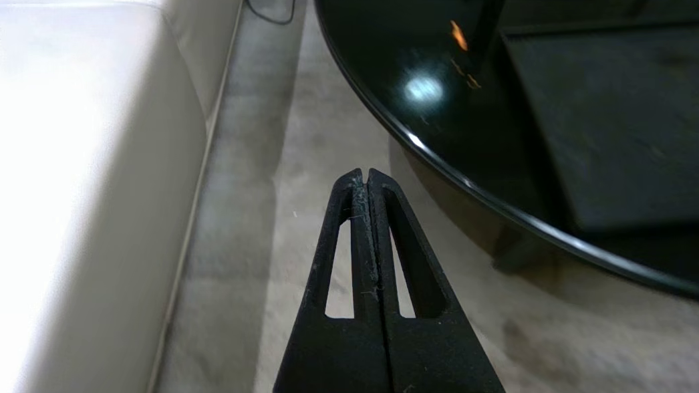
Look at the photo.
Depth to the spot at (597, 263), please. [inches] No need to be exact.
15
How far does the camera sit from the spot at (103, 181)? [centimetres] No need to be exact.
45
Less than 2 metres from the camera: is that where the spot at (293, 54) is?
Yes.
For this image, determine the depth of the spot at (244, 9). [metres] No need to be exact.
1.23
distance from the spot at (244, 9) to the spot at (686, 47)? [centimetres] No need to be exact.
106
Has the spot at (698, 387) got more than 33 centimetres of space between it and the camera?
Yes.
